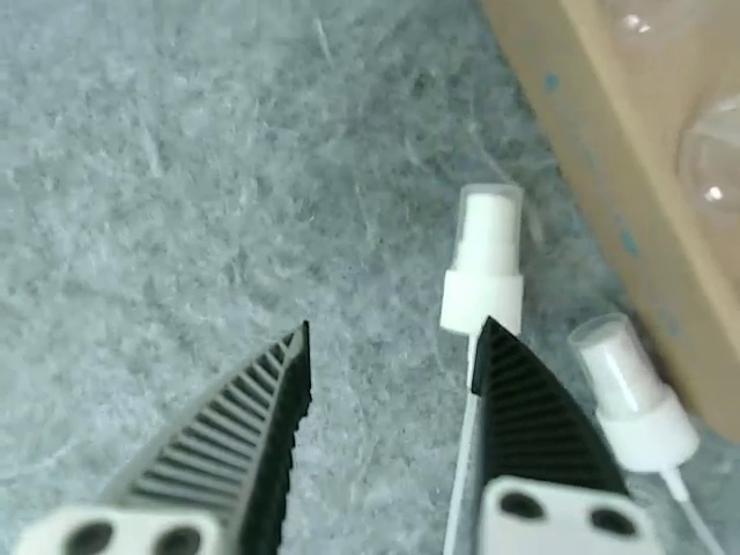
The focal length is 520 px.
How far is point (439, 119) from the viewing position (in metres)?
0.16

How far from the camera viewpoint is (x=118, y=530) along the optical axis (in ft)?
0.23

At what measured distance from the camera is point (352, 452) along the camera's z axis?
0.17m

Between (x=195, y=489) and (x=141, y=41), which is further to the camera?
(x=141, y=41)

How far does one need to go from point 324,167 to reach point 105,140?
7.2 cm

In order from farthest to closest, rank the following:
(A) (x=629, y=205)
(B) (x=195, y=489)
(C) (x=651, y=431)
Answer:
(C) (x=651, y=431), (A) (x=629, y=205), (B) (x=195, y=489)

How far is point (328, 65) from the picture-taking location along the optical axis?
164 mm

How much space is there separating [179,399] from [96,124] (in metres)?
0.09

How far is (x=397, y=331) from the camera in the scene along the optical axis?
168mm

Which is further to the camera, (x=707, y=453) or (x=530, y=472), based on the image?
(x=707, y=453)

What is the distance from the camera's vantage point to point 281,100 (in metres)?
0.17

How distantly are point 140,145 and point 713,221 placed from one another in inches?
7.18

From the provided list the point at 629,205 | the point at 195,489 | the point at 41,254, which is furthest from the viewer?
the point at 41,254

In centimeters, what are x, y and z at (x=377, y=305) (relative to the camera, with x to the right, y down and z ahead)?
(0.3, 0.8, 16.7)

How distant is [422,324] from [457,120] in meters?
0.07

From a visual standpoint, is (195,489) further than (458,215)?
No

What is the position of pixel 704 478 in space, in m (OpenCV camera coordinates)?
(0.108, 0.064, 0.167)

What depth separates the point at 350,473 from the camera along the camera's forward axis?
17.3 cm

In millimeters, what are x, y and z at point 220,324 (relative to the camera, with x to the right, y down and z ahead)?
(-48, 15, 171)

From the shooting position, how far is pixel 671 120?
158mm

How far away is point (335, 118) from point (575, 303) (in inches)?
3.74

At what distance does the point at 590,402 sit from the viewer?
166 mm
